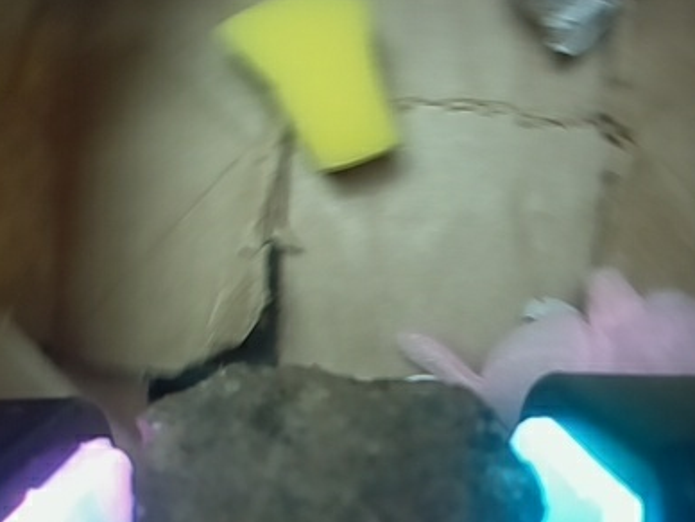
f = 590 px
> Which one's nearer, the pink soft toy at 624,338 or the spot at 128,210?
The pink soft toy at 624,338 is in front.
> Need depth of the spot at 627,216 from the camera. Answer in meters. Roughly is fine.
Roughly 0.19 meters.
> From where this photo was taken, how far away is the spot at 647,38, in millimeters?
The spot at 647,38 sits about 189 millimeters away.
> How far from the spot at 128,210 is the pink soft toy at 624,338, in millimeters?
About 159 millimeters, straight-line.
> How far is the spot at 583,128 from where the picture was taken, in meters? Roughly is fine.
About 0.19 meters.
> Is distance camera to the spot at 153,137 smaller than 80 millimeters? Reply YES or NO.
NO
